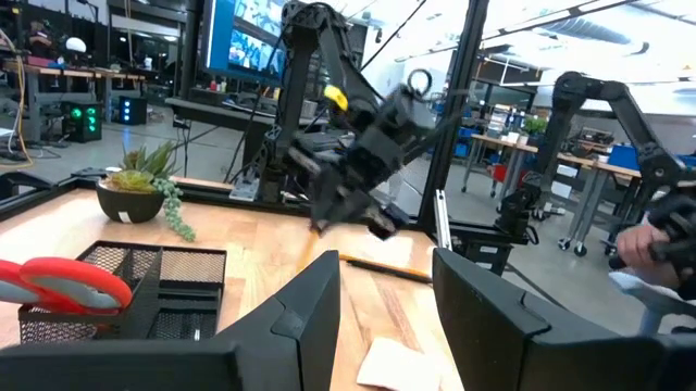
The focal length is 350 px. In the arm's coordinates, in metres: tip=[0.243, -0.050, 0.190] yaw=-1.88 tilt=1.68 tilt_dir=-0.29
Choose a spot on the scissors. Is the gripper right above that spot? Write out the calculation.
Scissors: pixel (59, 284)
Going straight down, the gripper lands: below the picture
Error right in the picture: about -0.164 m
Error up in the picture: about 0.080 m
Picture right, in the arm's axes = (cos(yaw), sin(yaw)) = (cos(-1.88), sin(-1.88)) = (-0.304, -0.953)
Picture up, in the arm's axes = (-sin(yaw), cos(yaw)) = (0.953, -0.304)
Move = error right * picture right + error up * picture up = -0.164 * (-0.304, -0.953) + 0.080 * (0.953, -0.304) = (0.126, 0.132) m
Target = tip + move = (0.243, -0.050) + (0.126, 0.132) = (0.369, 0.082) m
Distance to move = sqrt(0.126^2 + 0.132^2) = 0.182 m
Lined up (within 0.02 m)? 0.182 >= 0.02, so no
